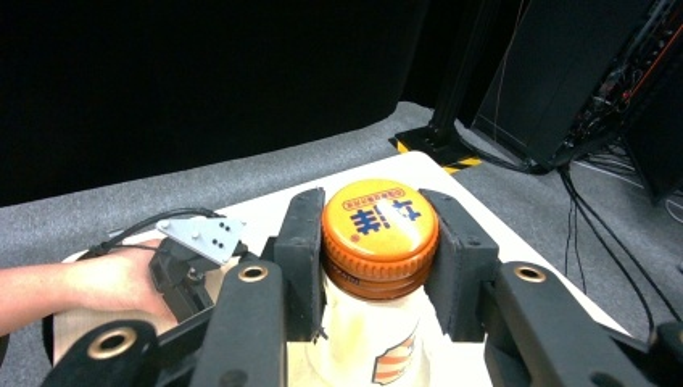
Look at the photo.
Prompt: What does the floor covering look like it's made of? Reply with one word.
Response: Carpet

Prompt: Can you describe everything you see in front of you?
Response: My black gripper jaws are on either side of the orange lid of a pale container, above a light-coloured table. To the left, a person's arm reaches in beside a black device with a metal plate and a cable. Behind the table there is grey carpet, a large black surface, and dark equipment with many cables on the right.

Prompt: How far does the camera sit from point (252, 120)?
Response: Close to 1.34 m.

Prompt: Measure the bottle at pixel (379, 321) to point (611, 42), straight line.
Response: Close to 1.67 m.

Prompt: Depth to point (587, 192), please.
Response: Close to 1.62 m.

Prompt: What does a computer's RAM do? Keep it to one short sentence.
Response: RAM temporarily holds the data and programs a computer is currently using.

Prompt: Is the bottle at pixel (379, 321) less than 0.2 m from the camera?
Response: Yes

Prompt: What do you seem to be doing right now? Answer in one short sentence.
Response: I seem to be gripping the lid of a container, perhaps to twist it open or closed.

